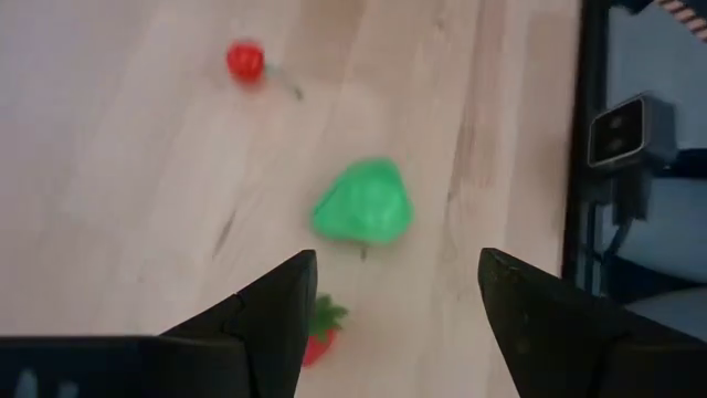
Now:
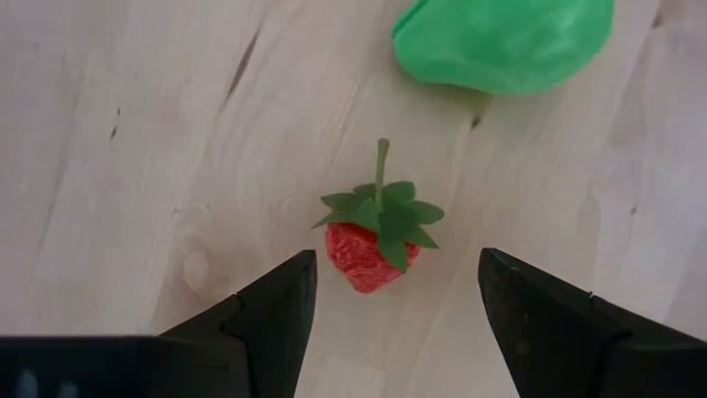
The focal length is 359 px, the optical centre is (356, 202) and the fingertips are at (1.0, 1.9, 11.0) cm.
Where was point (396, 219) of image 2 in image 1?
[322, 316]
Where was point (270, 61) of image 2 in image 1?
[242, 229]
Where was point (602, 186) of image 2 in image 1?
[441, 286]
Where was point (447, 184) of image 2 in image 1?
[352, 293]
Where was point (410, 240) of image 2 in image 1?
[328, 328]
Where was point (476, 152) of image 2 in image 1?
[366, 274]
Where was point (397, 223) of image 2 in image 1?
[322, 318]
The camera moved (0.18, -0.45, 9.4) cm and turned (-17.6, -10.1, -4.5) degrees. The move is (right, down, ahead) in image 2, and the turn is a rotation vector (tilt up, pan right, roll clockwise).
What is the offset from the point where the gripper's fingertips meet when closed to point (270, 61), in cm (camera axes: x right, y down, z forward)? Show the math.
Same point in image 1: (242, 229)
Lens distortion: small
Corrected for the turn = (242, 229) rotated by (17.6, 10.1, 4.5) degrees = (309, 112)
Parallax in y = 112 - 61 = 51 px
Pixels from centre = 112 - 202 = -90 px
Depth = (focal length × move down - pixels from centre × move ahead) / parallax = (359 × (-0.45) - (-90) × 9.4) / 51 = (-161.55 - (-846)) / 51 = 684.45 / 51 = 13.4 cm
Right of the camera = (x - centre x) × depth / focal length = (270 - 356) × 13.4 / 359 = -3.2 cm
Down from the camera = (y - centre y) × depth / focal length = (61 - 202) × 13.4 / 359 = -5.3 cm
From the fingertips = (right, down, depth) - fingertips = (-3.2, -5.3, 13.4) - (1.0, 1.9, 11.0) = (-4.2, -7.2, 2.4) cm
Would the fingertips close on that exact spot? no
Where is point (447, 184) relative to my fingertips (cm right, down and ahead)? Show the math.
Same point in image 1: (352, 293)
Lens distortion: small
Corrected for the turn = (352, 293) rotated by (17.6, 10.1, 4.5) degrees = (413, 183)
Parallax in x = 413 - 447 = -34 px
Pixels from centre = 413 - 356 = 57 px
Depth = (focal length × move right - pixels from centre × move ahead) / parallax = (359 × 0.18 - 57 × 9.4) / (-34) = (64.62 - 535.8) / (-34) = -471.18 / (-34) = 13.9 cm
Right of the camera = (x - centre x) × depth / focal length = (447 - 356) × 13.9 / 359 = 3.5 cm
Down from the camera = (y - centre y) × depth / focal length = (184 - 202) × 13.9 / 359 = -0.7 cm
From the fingertips = (right, down, depth) - fingertips = (3.5, -0.7, 13.9) - (1.0, 1.9, 11.0) = (2.5, -2.6, 2.9) cm
Would the fingertips close on that exact spot? no
